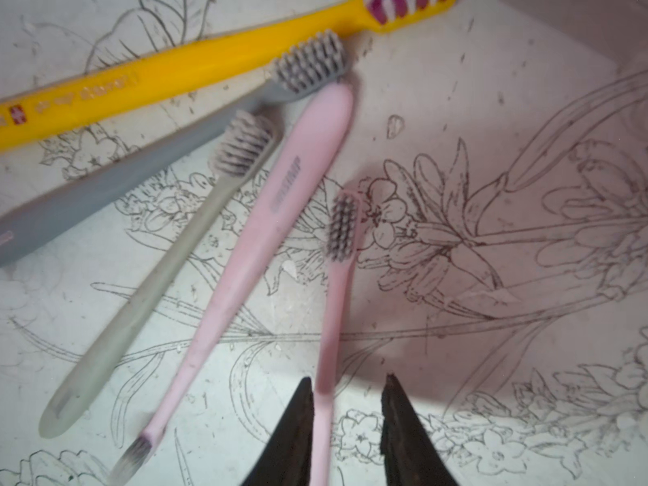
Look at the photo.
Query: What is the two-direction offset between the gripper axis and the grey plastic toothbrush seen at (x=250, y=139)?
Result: 32 mm to the left, 75 mm up
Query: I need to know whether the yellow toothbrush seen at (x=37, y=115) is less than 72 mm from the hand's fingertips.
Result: No
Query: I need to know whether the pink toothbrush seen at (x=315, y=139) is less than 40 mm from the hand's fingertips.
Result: No
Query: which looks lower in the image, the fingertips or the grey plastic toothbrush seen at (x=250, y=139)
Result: The fingertips
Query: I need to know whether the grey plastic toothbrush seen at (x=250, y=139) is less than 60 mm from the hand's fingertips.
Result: No
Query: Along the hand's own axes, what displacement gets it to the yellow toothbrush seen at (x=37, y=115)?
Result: 108 mm to the left, 81 mm up, 38 mm forward
